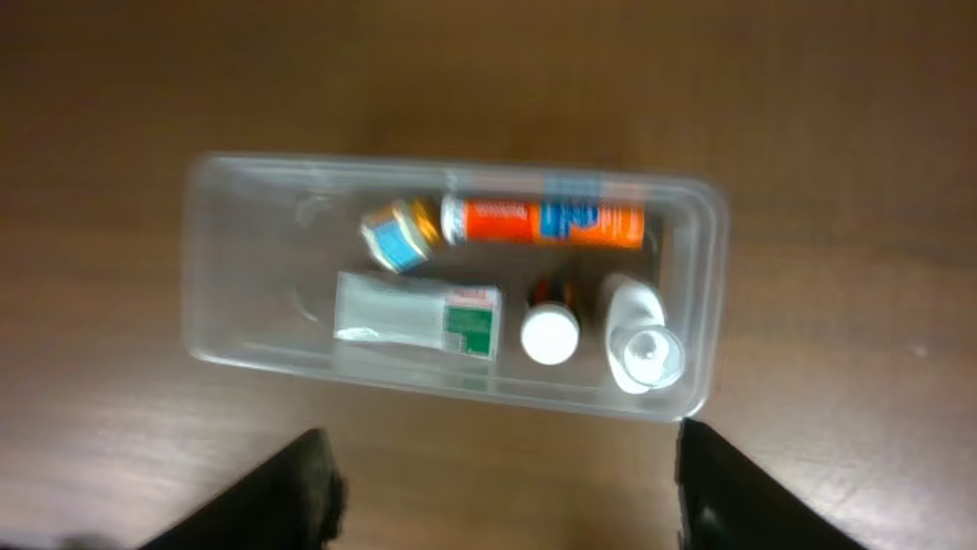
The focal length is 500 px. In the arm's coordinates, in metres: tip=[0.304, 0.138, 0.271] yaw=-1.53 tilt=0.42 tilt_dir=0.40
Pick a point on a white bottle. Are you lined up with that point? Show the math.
White bottle: at (643, 346)
Where the gripper would land: (535, 327)
Offset right in the image ~ 0.054 m
Offset up in the image ~ -0.007 m
Image right, in the arm's axes = (cos(yaw), sin(yaw)) = (cos(-1.53), sin(-1.53)) = (0.041, -0.999)
Image up, in the arm's axes = (-sin(yaw), cos(yaw)) = (0.999, 0.041)
Move = offset right * image right + offset up * image up = 0.054 * (0.041, -0.999) + (-0.007) * (0.999, 0.041) = (-0.005, -0.054) m
Goal = tip + move = (0.304, 0.138) + (-0.005, -0.054) = (0.299, 0.084) m
Length of the move = sqrt((-0.005)**2 + (-0.054)**2) = 0.054 m
Lined up (within 0.02 m)? 0.054 >= 0.02, so no
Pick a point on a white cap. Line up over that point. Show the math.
White cap: at (551, 327)
Where the gripper would land: (535, 327)
Offset right in the image ~ 0.008 m
Offset up in the image ~ 0.000 m
Image right, in the arm's axes = (cos(yaw), sin(yaw)) = (cos(-1.53), sin(-1.53)) = (0.041, -0.999)
Image up, in the arm's axes = (-sin(yaw), cos(yaw)) = (0.999, 0.041)
Move = offset right * image right + offset up * image up = 0.008 * (0.041, -0.999) + 0.000 * (0.999, 0.041) = (0.000, -0.008) m
Goal = tip + move = (0.304, 0.138) + (0.000, -0.008) = (0.304, 0.130) m
Length of the move = sqrt(0.000**2 + (-0.008)**2) = 0.008 m
Lined up before moving (within 0.02 m)? 0.008 < 0.02, so yes
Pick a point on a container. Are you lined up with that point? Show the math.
Container: at (277, 207)
Where the gripper would land: (535, 327)
Offset right in the image ~ -0.221 m
Offset up in the image ~ 0.076 m
Image right, in the arm's axes = (cos(yaw), sin(yaw)) = (cos(-1.53), sin(-1.53)) = (0.041, -0.999)
Image up, in the arm's axes = (-sin(yaw), cos(yaw)) = (0.999, 0.041)
Move = offset right * image right + offset up * image up = -0.221 * (0.041, -0.999) + 0.076 * (0.999, 0.041) = (0.067, 0.224) m
Goal = tip + move = (0.304, 0.138) + (0.067, 0.224) = (0.371, 0.362) m
Length of the move = sqrt(0.067**2 + 0.224**2) = 0.234 m
Lined up (within 0.02 m)? 0.234 >= 0.02, so no
